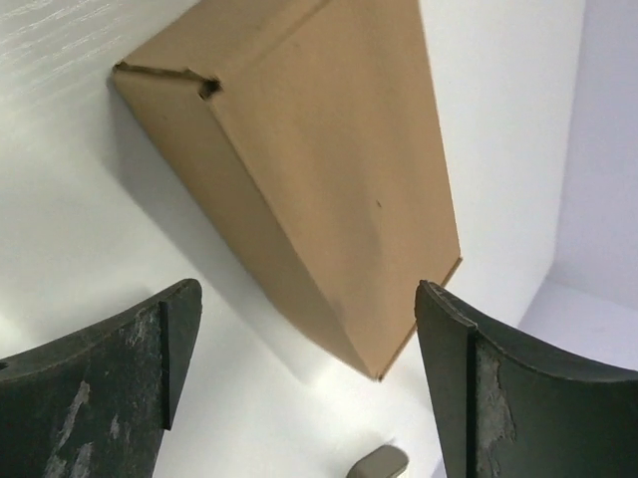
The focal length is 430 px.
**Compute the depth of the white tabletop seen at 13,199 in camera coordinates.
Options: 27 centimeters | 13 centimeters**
13 centimeters

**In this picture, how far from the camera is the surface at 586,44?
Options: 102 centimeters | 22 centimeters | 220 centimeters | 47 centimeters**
47 centimeters

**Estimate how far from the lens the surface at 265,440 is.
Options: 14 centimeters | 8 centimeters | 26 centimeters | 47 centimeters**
26 centimeters

